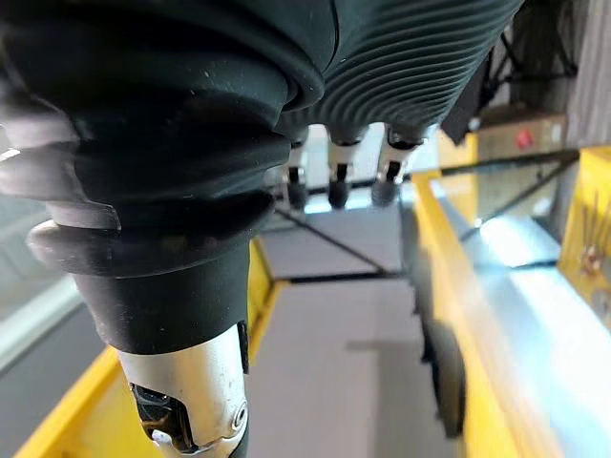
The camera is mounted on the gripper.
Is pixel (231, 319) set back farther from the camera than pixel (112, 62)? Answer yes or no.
Yes.
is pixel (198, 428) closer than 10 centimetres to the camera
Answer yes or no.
Yes.
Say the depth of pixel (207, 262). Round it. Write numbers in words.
Six centimetres.
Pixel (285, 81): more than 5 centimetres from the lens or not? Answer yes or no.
Yes.
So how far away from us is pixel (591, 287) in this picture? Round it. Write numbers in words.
Seventy-nine centimetres.
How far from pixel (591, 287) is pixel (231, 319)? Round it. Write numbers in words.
One hundred ten centimetres.
